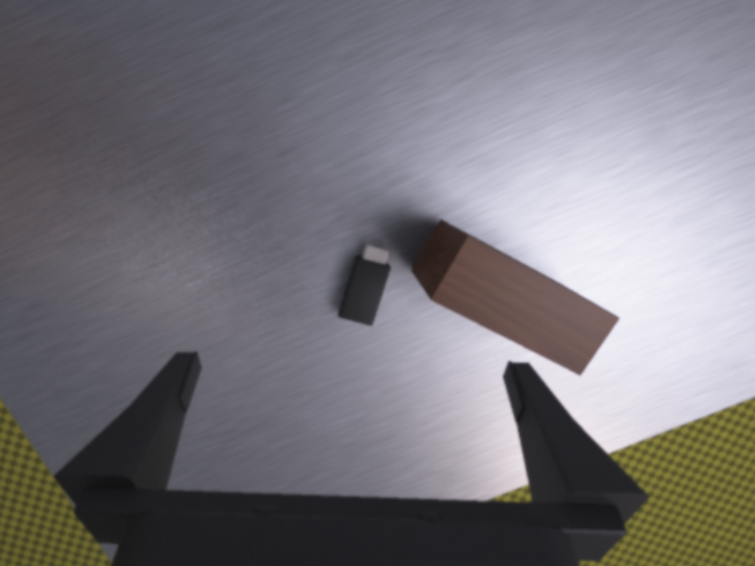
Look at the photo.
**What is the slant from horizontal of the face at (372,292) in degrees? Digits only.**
1

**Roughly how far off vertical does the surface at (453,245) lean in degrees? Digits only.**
0

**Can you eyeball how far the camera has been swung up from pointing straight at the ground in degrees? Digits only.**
17

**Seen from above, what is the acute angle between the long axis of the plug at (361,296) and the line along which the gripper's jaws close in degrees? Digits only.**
75

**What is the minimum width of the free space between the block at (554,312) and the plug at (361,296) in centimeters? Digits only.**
1.1

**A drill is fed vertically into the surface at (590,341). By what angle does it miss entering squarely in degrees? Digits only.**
0

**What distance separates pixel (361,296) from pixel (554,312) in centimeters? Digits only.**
8.7

